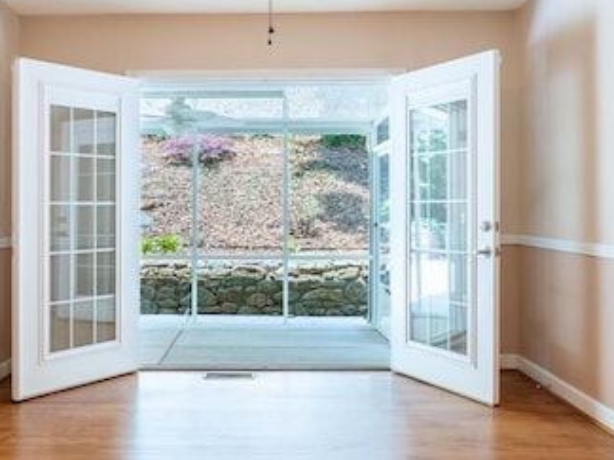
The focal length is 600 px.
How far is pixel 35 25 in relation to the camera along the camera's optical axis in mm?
4152

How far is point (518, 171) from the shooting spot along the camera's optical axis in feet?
13.6

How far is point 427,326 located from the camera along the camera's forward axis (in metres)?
3.90

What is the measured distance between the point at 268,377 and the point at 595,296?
2.07m

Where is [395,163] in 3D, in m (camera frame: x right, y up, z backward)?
(0.59, 0.45, -4.06)

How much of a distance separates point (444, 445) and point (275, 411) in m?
0.95

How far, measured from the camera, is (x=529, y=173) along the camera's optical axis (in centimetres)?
401

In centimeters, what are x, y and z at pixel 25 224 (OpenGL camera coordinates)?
(-164, 3, -348)

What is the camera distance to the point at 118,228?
393cm

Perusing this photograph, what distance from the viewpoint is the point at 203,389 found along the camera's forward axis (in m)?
3.75

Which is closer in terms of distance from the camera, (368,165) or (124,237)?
(124,237)

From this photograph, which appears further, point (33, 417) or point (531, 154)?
point (531, 154)

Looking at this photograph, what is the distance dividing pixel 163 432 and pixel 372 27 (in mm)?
2895

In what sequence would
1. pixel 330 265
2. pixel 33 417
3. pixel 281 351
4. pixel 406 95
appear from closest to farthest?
pixel 33 417, pixel 406 95, pixel 281 351, pixel 330 265

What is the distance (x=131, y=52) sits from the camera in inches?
163

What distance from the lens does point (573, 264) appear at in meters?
3.44

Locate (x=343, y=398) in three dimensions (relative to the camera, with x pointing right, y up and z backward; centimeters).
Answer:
(21, -99, -356)

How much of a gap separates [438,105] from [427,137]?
0.71 ft

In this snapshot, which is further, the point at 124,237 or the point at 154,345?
the point at 154,345

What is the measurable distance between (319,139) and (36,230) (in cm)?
419

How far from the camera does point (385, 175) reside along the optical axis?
616cm

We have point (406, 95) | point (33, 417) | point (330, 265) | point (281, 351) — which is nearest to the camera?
point (33, 417)

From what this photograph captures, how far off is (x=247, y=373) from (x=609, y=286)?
7.54ft
